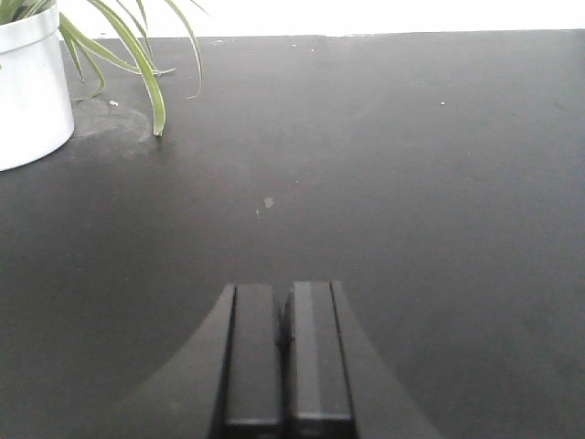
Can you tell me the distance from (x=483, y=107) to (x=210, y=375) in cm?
51.2

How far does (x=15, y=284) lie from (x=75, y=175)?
0.14 metres

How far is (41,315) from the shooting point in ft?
0.94

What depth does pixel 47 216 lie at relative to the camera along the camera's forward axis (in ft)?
1.22

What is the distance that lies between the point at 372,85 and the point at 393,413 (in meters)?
0.54

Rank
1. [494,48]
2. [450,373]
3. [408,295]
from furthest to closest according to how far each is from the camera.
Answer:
[494,48], [408,295], [450,373]

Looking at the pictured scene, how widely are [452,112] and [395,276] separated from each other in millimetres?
274

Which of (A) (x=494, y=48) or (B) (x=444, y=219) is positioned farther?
(A) (x=494, y=48)

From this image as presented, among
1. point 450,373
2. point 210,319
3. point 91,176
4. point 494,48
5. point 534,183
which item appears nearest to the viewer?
point 210,319

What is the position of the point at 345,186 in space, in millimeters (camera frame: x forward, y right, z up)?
(393, 52, 15)

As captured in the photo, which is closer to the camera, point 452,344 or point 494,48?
point 452,344

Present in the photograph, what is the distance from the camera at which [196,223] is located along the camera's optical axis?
358 mm

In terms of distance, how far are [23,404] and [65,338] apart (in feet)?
0.14

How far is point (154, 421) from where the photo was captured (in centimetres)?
6.8

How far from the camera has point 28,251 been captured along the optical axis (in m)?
0.34

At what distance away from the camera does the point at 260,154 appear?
44.4 cm

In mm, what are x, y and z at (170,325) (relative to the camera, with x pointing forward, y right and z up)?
(277, -70, -75)

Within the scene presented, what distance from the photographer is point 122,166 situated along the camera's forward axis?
43.1 cm

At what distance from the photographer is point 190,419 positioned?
6.8 centimetres

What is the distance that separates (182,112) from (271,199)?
21.0 centimetres

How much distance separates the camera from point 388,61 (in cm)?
64.4

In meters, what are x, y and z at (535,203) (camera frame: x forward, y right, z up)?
(0.364, 0.200, 0.000)

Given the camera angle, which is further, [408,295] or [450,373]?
[408,295]
